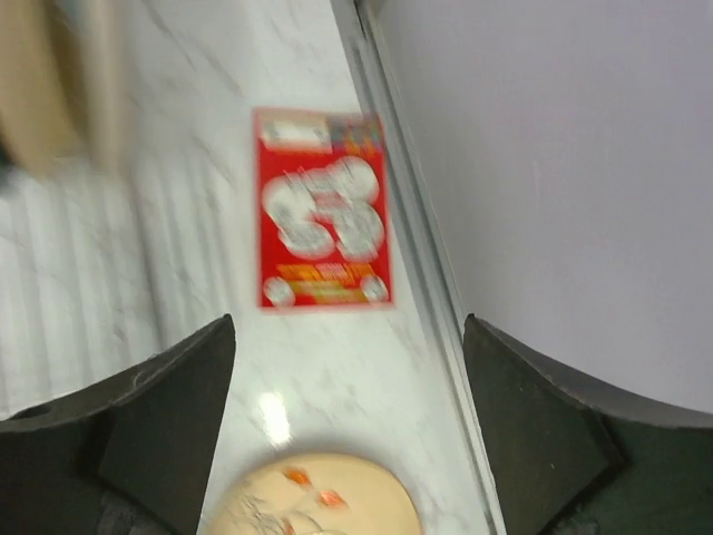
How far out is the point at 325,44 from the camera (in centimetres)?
47.9

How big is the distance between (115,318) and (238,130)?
0.696 feet

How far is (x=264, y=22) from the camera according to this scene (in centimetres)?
46.4

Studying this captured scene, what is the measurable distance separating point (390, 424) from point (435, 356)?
8.2 centimetres

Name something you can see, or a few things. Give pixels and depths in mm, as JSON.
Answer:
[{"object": "tan plate", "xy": [312, 504], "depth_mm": 386}]

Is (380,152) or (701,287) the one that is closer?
(701,287)

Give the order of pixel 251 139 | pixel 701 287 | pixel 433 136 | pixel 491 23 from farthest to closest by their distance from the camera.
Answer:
pixel 433 136 → pixel 251 139 → pixel 491 23 → pixel 701 287

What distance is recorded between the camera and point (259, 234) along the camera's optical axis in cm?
40.9

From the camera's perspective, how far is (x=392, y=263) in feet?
1.46

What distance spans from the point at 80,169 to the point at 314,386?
11.51 inches

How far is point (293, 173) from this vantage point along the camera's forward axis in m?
0.42

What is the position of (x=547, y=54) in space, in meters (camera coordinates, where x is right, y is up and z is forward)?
(0.141, 0.156, 0.314)

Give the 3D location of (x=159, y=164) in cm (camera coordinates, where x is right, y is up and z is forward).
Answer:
(-18.5, 9.9, 41.1)

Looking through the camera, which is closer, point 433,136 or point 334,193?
point 334,193

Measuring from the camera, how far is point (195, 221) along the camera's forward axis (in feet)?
1.35

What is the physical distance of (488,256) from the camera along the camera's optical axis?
1.449 ft

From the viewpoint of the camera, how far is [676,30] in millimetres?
232

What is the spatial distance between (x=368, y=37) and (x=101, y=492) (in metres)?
0.56
